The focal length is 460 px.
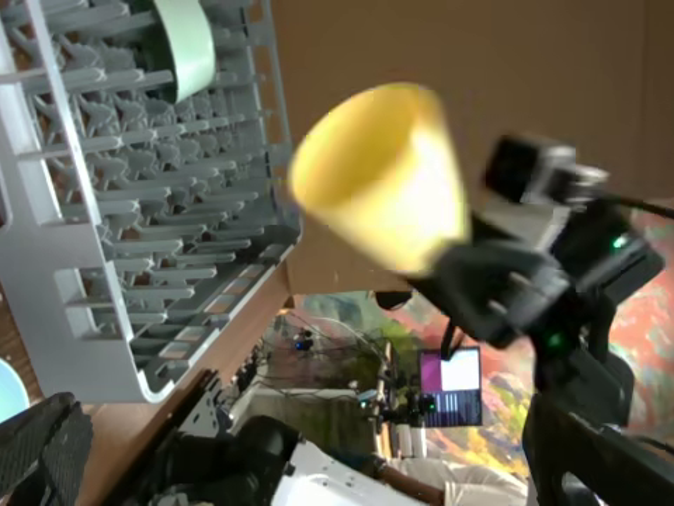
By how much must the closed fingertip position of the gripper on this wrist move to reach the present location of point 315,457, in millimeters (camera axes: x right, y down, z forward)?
(-16, 182, 384)

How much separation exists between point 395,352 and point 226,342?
1.956 meters

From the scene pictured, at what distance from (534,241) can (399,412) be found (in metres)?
2.144

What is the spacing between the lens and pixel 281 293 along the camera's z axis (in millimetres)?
948

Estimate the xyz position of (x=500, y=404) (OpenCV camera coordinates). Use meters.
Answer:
(0.841, 0.779, 2.401)

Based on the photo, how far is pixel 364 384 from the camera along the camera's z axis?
100.46 inches

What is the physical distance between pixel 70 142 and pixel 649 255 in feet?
1.359

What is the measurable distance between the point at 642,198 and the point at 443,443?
6.822ft

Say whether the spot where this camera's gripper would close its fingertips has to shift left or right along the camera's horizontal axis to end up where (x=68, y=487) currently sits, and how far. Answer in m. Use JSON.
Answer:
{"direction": "left", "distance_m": 0.045}

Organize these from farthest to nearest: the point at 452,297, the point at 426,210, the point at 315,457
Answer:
the point at 315,457 > the point at 452,297 > the point at 426,210

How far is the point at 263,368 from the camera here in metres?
2.710

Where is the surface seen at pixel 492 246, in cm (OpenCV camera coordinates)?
(8.5, -0.3, 25.8)

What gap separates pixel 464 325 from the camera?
10.70 inches

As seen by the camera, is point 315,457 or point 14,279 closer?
point 14,279

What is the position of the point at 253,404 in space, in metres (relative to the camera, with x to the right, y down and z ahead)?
(-0.473, 0.851, 2.540)

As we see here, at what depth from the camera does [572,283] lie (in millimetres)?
351

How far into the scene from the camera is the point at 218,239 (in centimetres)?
62.7

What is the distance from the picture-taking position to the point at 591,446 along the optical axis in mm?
75

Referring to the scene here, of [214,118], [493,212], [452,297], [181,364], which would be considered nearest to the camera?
[452,297]

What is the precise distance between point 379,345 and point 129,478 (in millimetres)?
2183

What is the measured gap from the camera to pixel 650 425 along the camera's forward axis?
2306 mm

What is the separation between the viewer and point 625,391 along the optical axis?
1.166 ft

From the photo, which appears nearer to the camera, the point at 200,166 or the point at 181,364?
the point at 181,364

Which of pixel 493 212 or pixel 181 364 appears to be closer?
pixel 493 212

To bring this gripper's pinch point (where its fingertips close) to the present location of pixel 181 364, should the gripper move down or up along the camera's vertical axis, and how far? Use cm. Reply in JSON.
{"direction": "down", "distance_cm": 7.0}

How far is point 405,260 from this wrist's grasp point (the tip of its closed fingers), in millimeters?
148

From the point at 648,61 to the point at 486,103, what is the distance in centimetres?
23.4
